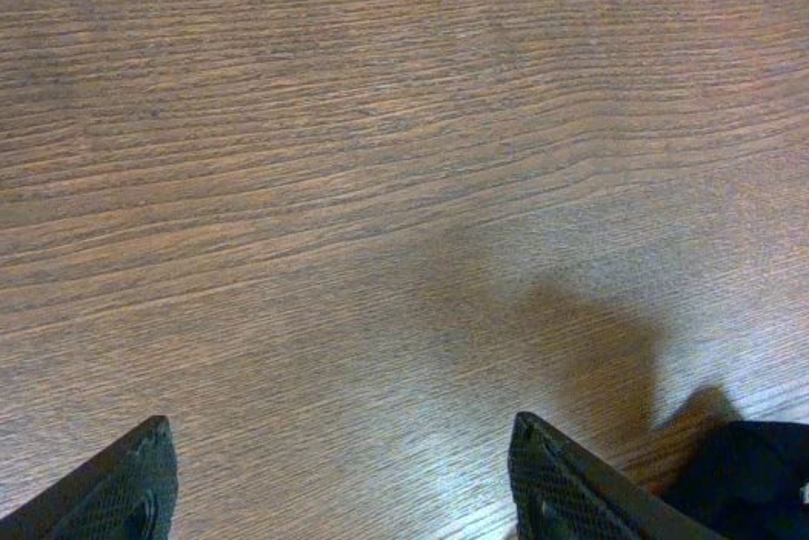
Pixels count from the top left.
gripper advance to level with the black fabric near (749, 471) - 104 mm
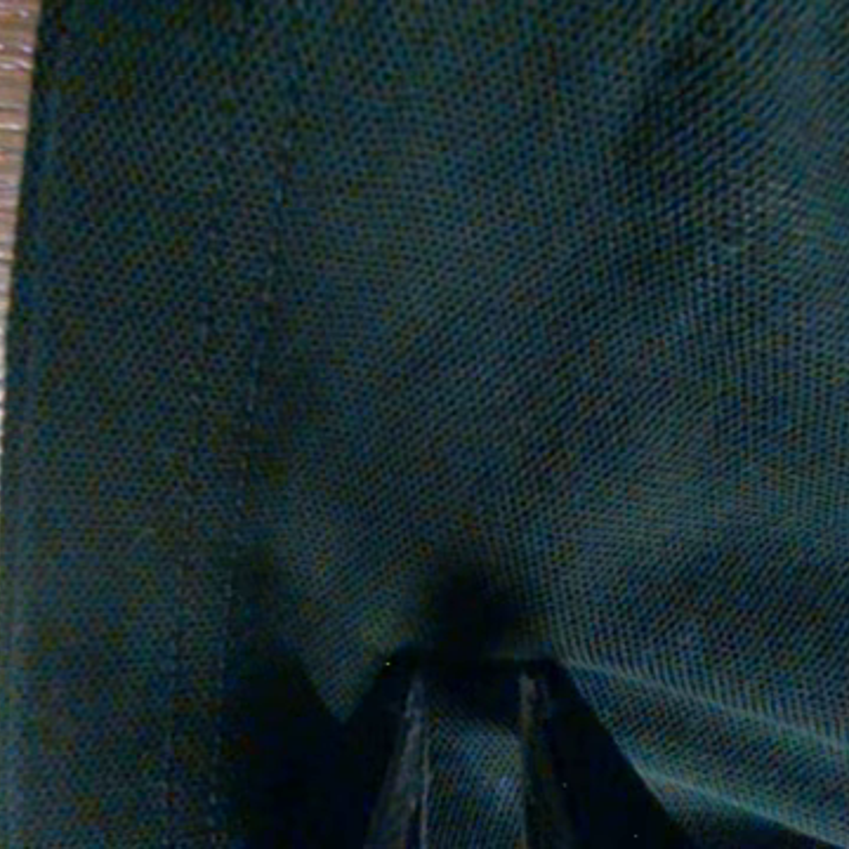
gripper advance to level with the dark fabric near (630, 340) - 7 mm
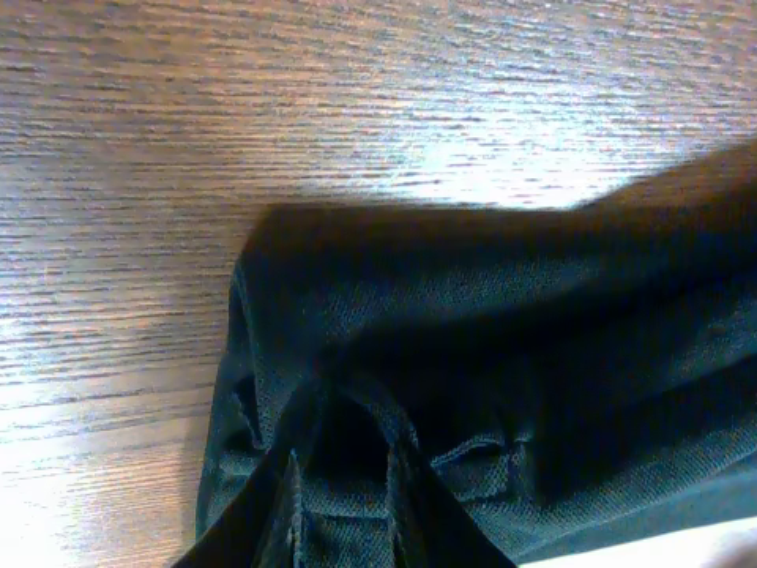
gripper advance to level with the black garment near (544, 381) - 40 mm
